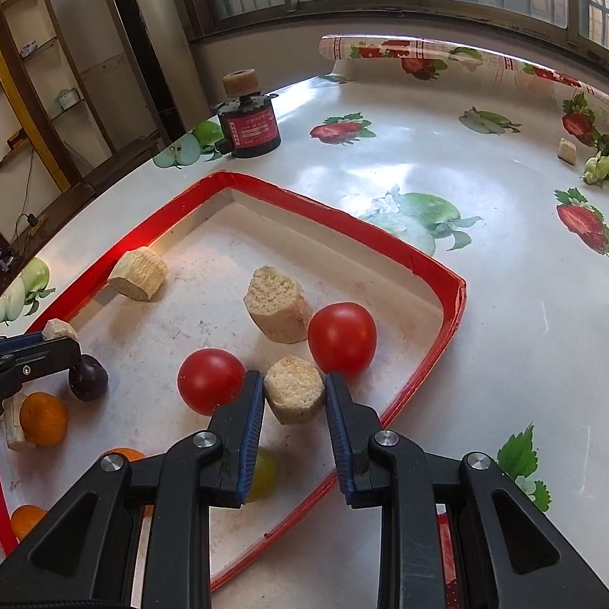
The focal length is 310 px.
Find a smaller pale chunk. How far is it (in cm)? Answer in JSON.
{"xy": [295, 389], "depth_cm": 11.4}
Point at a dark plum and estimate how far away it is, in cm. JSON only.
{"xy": [88, 378], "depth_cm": 14.8}
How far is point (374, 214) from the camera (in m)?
0.21
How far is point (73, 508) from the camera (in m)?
0.04
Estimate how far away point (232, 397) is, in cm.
13.0
